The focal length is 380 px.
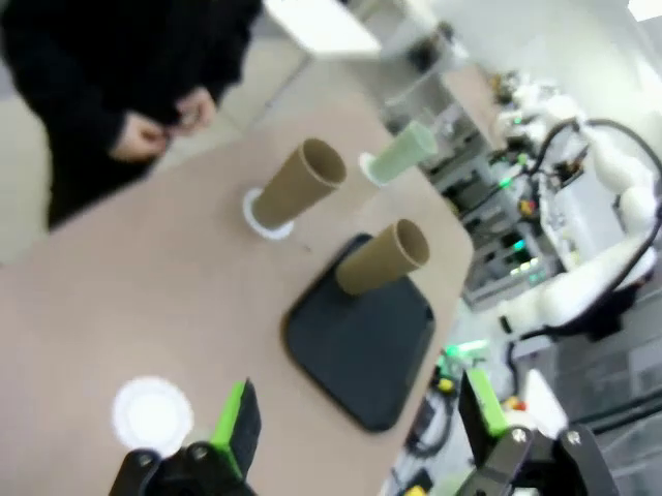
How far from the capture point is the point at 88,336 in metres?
0.374

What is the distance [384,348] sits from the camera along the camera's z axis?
669mm

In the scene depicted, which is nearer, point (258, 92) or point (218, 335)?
point (218, 335)

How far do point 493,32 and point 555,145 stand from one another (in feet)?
13.743

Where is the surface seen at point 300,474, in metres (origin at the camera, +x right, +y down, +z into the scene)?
(-0.042, 0.306, 0.464)

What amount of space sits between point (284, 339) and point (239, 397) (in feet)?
1.458

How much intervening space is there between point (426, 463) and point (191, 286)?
69.1 centimetres

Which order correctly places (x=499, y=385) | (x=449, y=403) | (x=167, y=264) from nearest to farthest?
(x=167, y=264), (x=449, y=403), (x=499, y=385)

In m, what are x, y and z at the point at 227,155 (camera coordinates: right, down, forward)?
(-0.182, -0.175, 0.633)

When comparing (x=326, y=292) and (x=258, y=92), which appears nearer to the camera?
(x=326, y=292)

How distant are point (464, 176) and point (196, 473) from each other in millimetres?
2648

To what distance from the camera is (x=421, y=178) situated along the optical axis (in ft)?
3.527

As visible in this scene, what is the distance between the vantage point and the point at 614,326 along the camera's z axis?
2.480 metres

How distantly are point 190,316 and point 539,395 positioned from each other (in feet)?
4.098

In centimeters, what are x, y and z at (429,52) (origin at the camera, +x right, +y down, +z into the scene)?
(127.5, -261.7, 428.6)

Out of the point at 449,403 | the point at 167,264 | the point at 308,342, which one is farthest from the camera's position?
the point at 449,403

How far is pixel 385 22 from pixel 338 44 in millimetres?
2721

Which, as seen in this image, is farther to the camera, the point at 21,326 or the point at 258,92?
the point at 258,92

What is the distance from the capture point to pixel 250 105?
2.068 metres

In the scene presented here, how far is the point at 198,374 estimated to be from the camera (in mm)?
444

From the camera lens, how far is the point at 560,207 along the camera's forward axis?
2268 mm

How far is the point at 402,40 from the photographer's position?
3.711m

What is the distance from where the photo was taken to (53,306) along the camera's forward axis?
358mm
